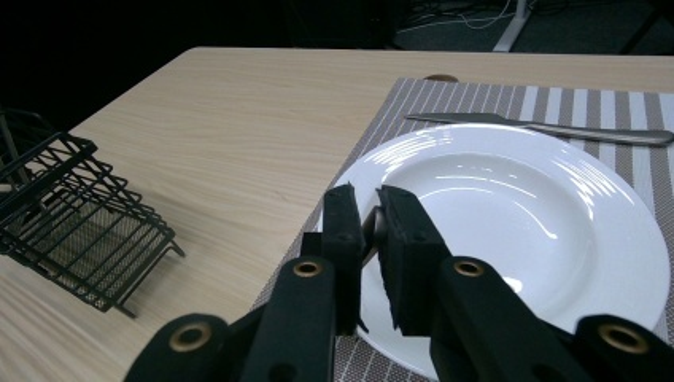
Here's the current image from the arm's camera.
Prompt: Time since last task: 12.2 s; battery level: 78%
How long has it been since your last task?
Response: It has been 12.2 seconds since my last task.

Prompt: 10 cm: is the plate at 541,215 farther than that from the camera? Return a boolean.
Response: true

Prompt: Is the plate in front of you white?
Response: Yes, it is white.

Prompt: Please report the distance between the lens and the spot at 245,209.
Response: 34.4 cm

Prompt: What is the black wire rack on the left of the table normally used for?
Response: It is normally used for holding or draining things such as dishes.

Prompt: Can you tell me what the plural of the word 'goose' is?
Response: The plural of 'goose' is 'geese'.

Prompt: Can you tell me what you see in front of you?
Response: I see a white plate and a knife on a striped placemat, with a black wire rack to the left on a light wooden table and my black gripper in front.

